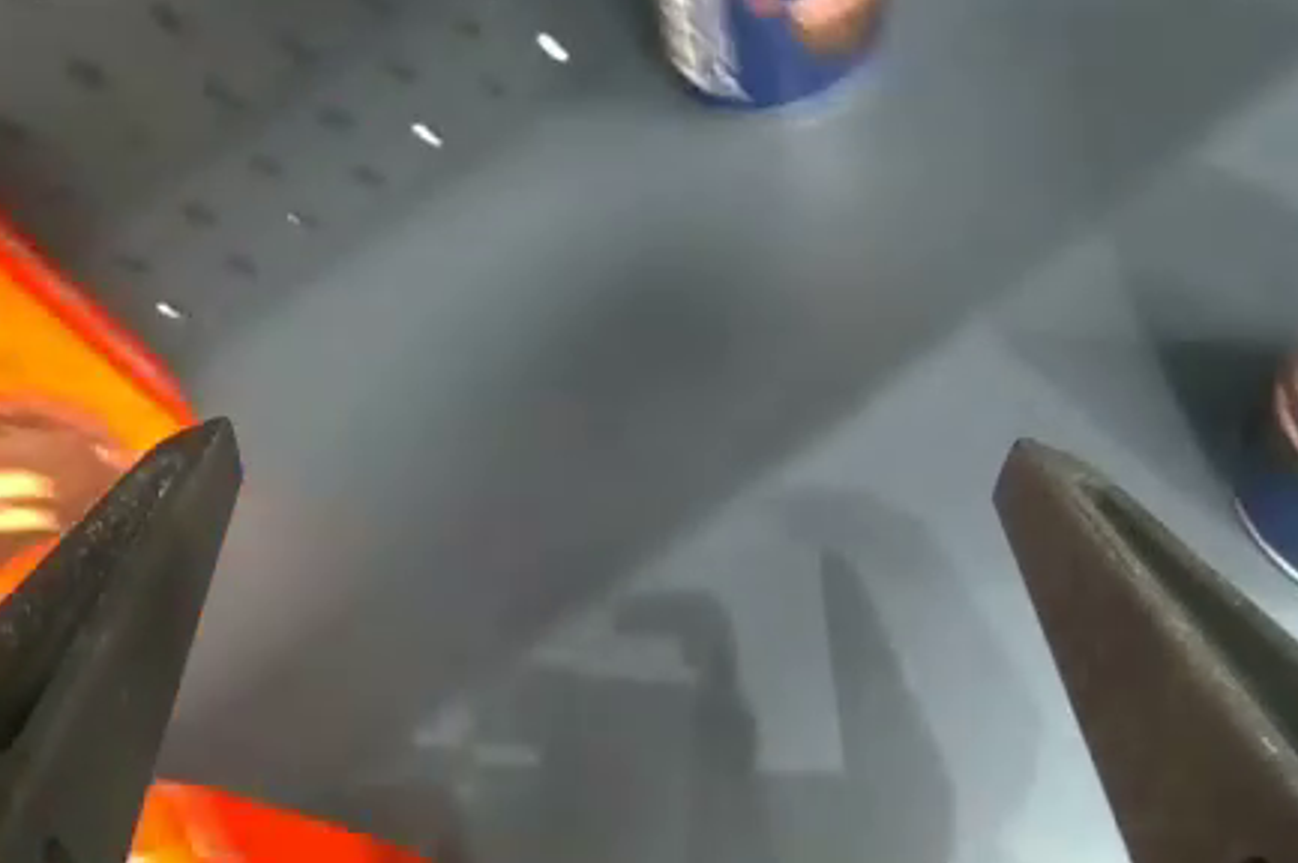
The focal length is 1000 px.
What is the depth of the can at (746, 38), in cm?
28.1
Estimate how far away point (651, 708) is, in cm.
23.0
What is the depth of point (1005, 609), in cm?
22.1
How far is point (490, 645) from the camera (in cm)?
24.8
